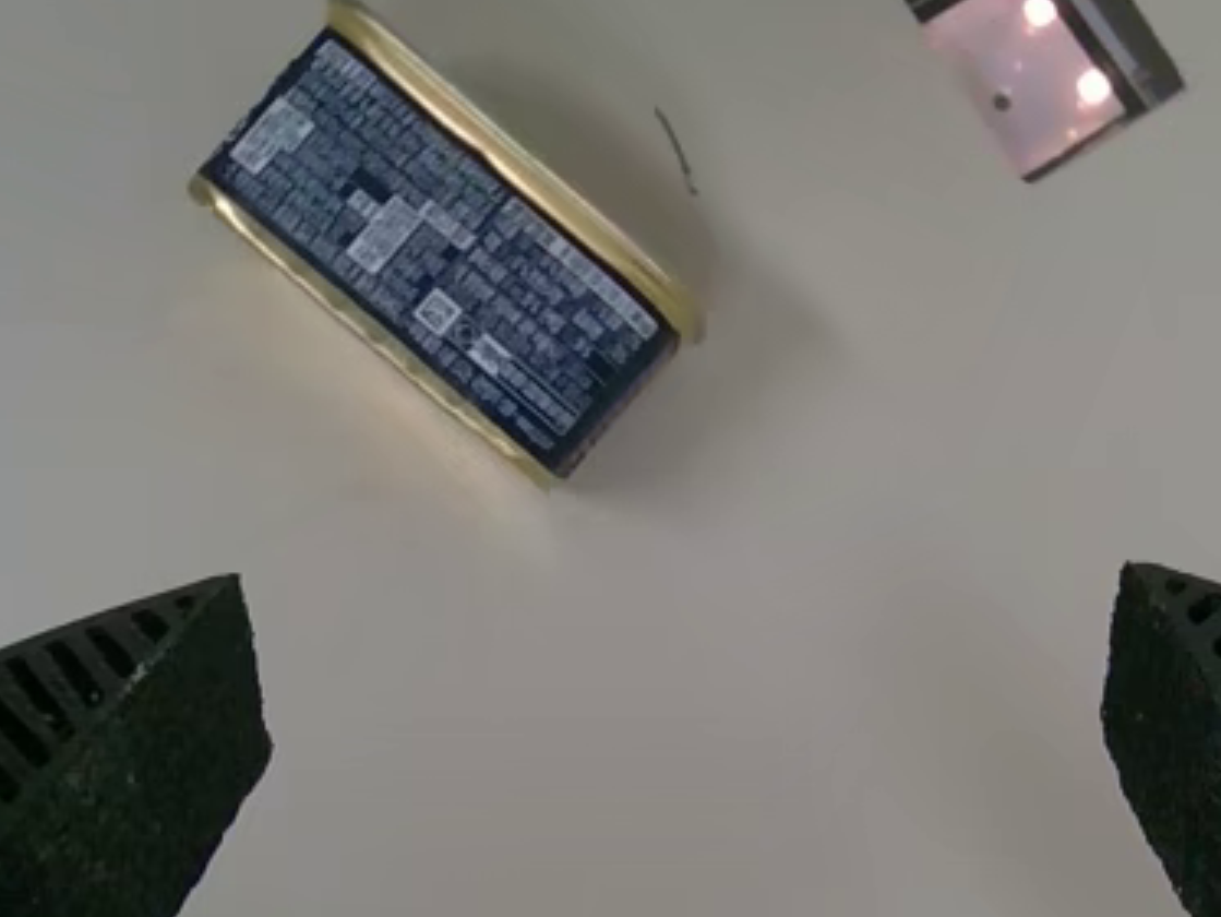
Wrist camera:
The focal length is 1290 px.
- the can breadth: 4.9 centimeters
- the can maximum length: 9.3 centimeters
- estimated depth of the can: 25.3 centimeters
